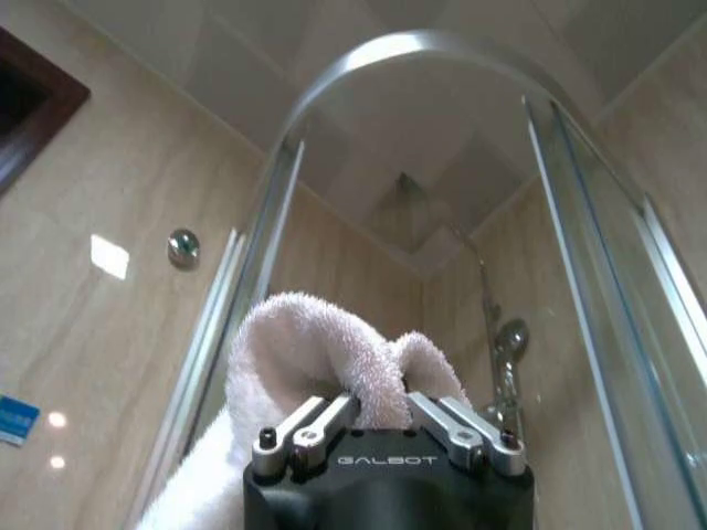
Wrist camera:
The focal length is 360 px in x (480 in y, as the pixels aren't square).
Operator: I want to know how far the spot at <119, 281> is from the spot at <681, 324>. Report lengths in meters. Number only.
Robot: 1.343
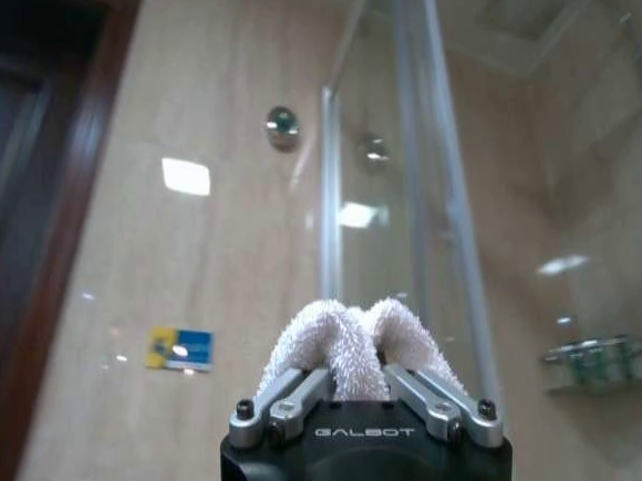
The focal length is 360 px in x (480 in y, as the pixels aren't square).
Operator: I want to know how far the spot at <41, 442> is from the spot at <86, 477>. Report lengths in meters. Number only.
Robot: 0.089
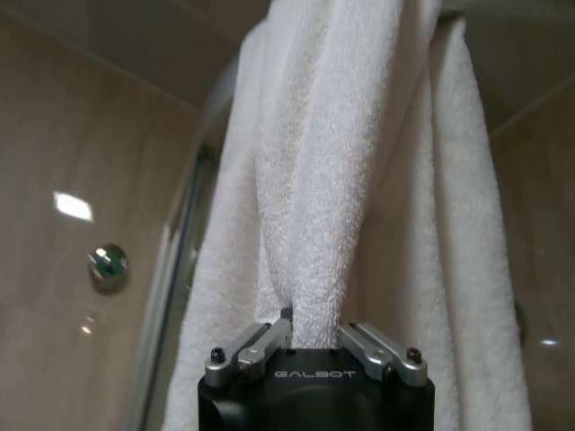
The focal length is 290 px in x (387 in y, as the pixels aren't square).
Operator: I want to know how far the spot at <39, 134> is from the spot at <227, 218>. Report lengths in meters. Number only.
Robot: 0.828
